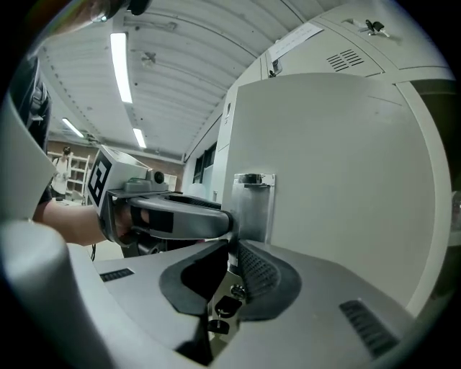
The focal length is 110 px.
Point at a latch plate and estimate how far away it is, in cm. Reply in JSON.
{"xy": [253, 206], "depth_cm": 11.0}
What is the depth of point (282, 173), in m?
0.10
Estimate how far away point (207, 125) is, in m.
2.35
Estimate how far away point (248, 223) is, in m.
0.11
